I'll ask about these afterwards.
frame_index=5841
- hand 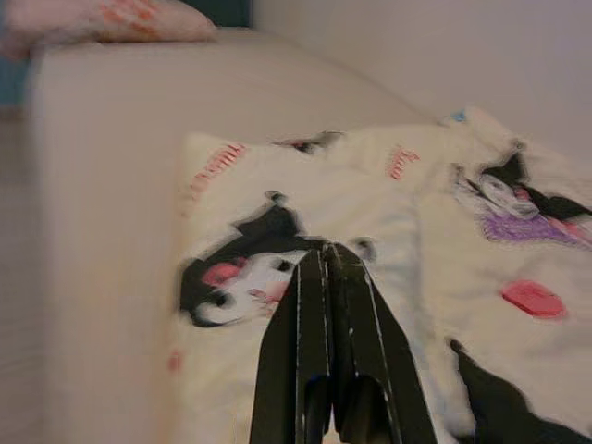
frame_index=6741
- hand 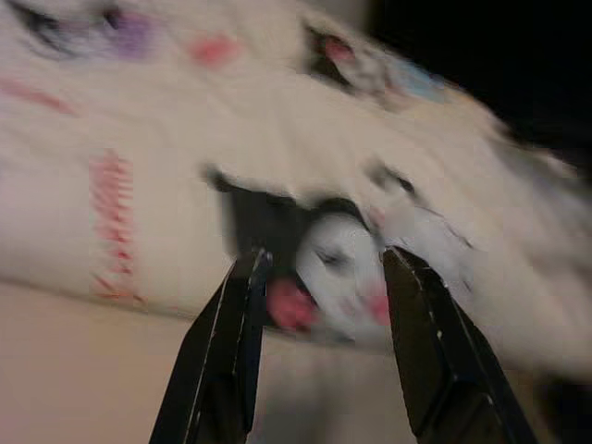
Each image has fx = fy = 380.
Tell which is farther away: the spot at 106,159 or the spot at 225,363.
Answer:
The spot at 106,159
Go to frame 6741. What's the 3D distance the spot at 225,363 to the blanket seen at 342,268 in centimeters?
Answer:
27.4 cm
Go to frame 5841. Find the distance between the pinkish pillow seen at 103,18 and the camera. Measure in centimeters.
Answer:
111.3 cm
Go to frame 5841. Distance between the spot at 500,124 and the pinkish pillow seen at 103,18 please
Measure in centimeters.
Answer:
112.0 cm
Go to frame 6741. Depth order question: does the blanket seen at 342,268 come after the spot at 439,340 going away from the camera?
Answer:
Yep
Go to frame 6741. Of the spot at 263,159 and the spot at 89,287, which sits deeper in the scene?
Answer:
The spot at 263,159
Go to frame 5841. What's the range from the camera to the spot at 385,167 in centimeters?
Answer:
64.6 cm
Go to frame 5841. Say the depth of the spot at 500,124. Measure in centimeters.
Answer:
78.9 cm
